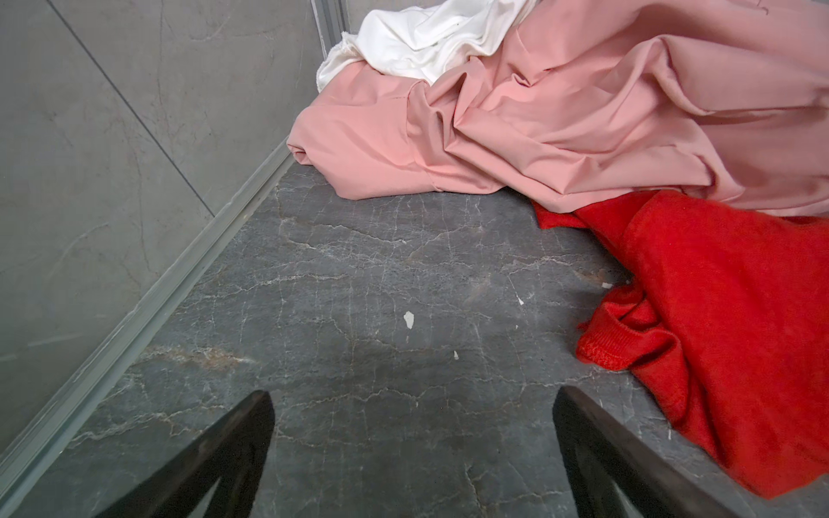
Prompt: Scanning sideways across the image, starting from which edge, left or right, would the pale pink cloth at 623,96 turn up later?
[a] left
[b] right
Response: [a] left

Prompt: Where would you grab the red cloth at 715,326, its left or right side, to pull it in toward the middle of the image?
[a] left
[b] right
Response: [a] left

